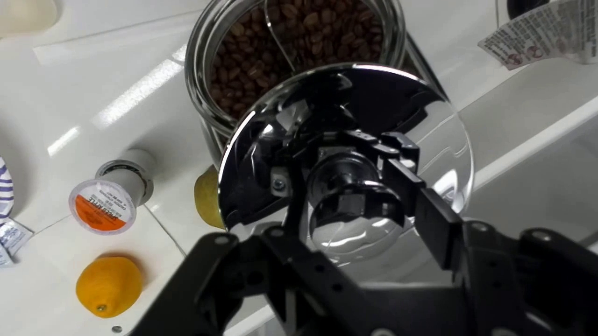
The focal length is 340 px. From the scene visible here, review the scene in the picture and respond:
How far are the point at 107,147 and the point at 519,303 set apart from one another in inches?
14.57

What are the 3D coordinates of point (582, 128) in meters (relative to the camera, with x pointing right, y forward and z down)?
(0.237, 0.289, -0.036)

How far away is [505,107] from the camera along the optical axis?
346mm

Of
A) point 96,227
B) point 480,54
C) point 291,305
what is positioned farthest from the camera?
point 480,54

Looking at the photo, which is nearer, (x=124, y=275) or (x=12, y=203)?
(x=12, y=203)

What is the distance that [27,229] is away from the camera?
1.222 feet

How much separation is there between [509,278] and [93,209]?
0.945 ft

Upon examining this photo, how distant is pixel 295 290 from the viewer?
92mm

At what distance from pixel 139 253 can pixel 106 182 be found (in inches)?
6.55

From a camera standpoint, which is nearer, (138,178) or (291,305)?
(291,305)

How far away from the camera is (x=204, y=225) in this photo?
1.318 ft

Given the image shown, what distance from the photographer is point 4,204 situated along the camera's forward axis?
0.322 m

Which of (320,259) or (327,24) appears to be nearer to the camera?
(320,259)

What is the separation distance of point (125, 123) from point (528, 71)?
0.423 m

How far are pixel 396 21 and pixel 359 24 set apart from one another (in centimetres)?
3.5

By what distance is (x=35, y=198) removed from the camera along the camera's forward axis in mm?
361

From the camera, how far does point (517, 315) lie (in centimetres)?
7.4

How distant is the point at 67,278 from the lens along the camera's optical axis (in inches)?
15.97

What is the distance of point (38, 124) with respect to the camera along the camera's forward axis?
33.0 centimetres

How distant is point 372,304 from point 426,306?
0.75 inches

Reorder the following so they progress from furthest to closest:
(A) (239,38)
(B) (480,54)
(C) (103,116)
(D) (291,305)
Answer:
1. (B) (480,54)
2. (C) (103,116)
3. (A) (239,38)
4. (D) (291,305)

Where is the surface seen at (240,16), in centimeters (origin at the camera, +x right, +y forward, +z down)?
(-3.8, 21.5, -9.7)

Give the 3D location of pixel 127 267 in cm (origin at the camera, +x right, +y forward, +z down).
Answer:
(-19.1, 37.8, 10.7)
